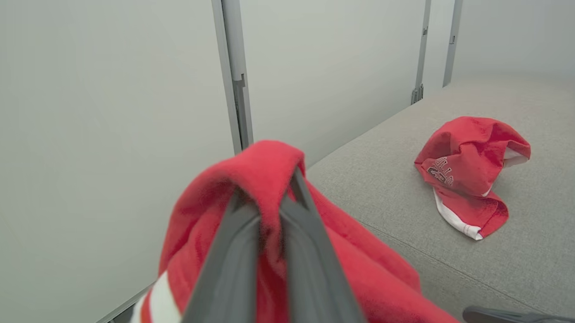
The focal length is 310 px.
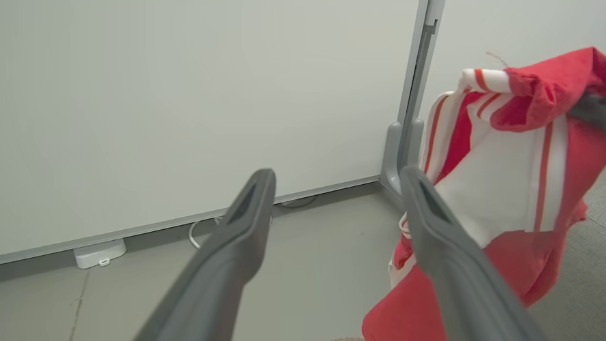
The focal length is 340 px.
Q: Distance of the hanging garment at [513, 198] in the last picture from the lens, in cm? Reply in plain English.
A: 18.3 cm, roughly.
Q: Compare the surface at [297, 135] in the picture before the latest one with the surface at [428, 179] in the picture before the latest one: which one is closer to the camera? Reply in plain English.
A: Should be the surface at [428, 179] in the picture before the latest one.
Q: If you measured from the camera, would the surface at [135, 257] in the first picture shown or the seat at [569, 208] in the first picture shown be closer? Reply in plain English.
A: The seat at [569, 208] in the first picture shown is nearer the lens.
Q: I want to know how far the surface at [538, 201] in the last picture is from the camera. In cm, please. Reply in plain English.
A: Depth: 17.3 cm.
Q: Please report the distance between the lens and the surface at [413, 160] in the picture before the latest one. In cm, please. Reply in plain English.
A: Looks like 60.3 cm.
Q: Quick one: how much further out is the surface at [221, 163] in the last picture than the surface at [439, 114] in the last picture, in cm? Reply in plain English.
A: 57.0 cm behind.
